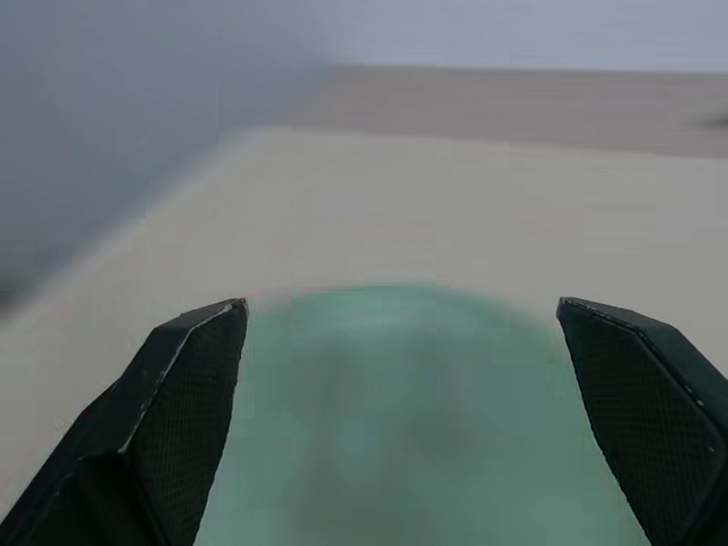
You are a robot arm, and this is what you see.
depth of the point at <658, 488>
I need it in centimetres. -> Approximately 6.8 cm.
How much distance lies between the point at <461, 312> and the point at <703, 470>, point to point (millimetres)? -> Approximately 148 mm.
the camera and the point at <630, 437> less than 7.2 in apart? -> Yes.
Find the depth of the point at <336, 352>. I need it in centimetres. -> Approximately 19.0 cm.
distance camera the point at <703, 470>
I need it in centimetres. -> Approximately 5.9 cm.
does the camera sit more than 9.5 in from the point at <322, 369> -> No.
